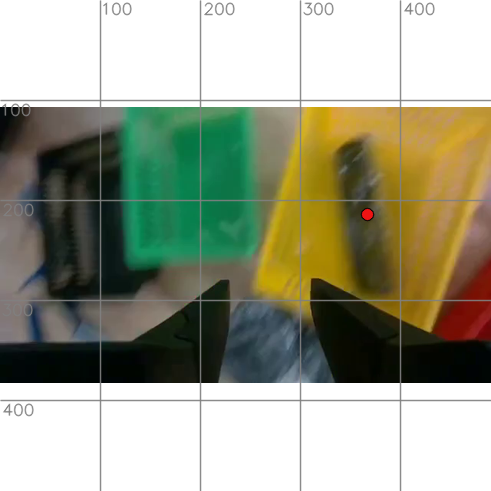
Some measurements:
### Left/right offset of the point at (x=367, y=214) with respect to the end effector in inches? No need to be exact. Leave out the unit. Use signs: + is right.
3

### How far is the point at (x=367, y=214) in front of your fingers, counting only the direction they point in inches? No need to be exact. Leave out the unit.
4

